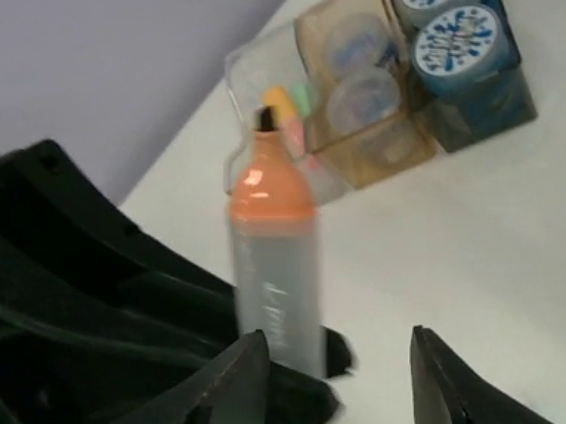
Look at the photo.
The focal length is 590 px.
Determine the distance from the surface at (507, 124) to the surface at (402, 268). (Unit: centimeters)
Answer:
My estimate is 12.9cm.
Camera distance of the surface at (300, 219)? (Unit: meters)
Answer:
I'd estimate 0.154m.
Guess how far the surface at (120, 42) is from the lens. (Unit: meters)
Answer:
Approximately 0.630m.
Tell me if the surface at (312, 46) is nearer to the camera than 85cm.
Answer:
Yes.
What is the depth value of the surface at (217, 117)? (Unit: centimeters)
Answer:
Roughly 64.5cm from the viewpoint.
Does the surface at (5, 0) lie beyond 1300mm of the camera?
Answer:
No.
